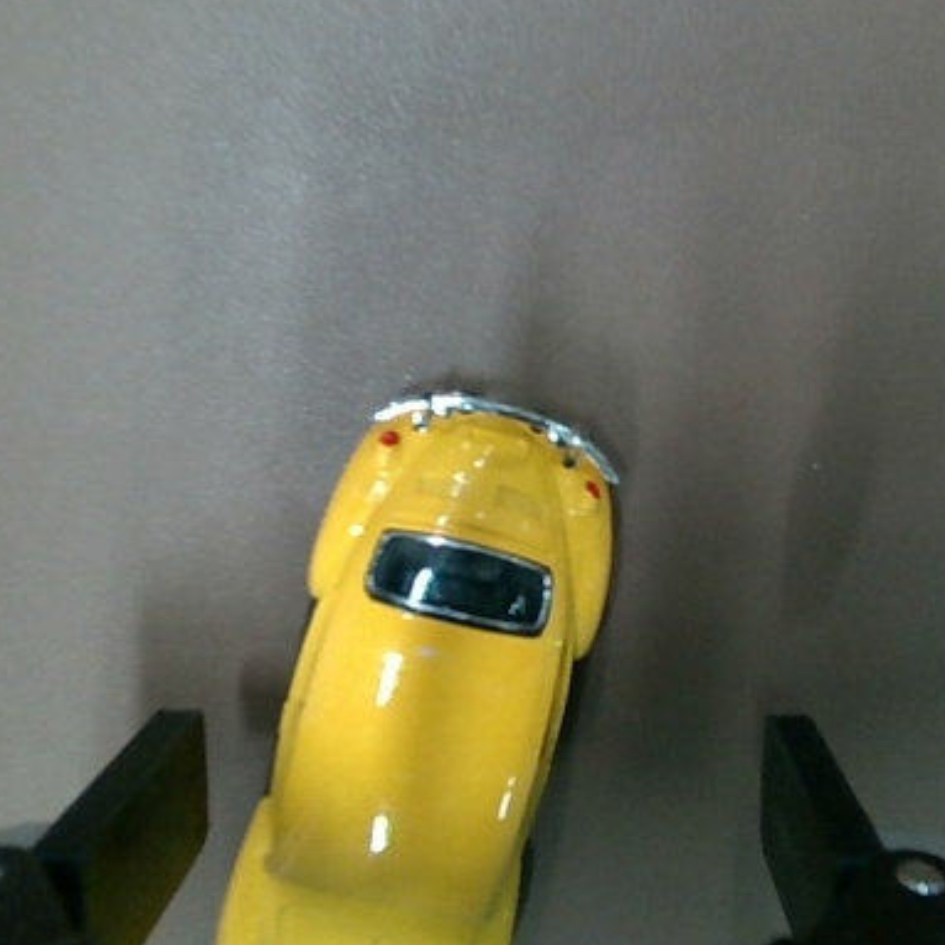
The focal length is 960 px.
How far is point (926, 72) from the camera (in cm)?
14.7
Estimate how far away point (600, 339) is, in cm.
15.0
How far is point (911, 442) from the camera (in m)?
0.15
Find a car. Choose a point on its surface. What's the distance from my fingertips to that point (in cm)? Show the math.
Where the fingertips would meet: at (488, 735), depth ≈ 16.4 cm
Car: at (460, 558), depth ≈ 12.4 cm
Forward = object depth − fingertip depth = 12.4 − 16.4 = -4.0 cm
Right of the fingertips ≈ -0.1 cm
Down from the fingertips ≈ -3.8 cm
Distance = √(forward² + right² + down²) = √((-4.0)² + (-0.1)² + (-3.8)²) = 5.5 cm
